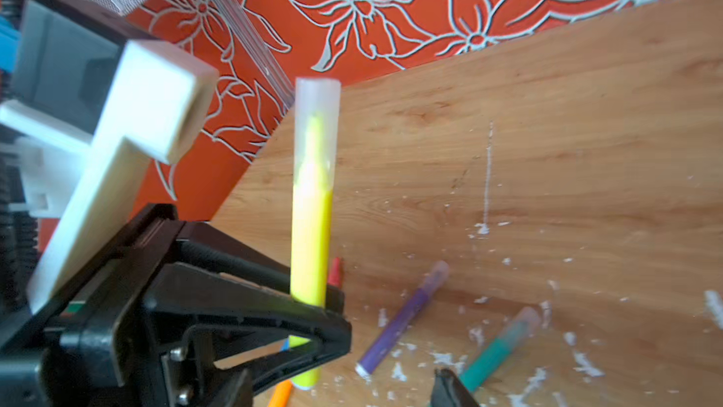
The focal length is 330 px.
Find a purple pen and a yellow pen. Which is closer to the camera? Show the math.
Purple pen: pixel (375, 354), depth ~ 32.2 cm
Yellow pen: pixel (316, 90), depth ~ 11.6 cm
Comparison: 11.6 < 32.2
Closer: yellow pen
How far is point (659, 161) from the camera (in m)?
0.31
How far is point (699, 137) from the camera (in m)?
0.30
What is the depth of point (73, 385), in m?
0.10
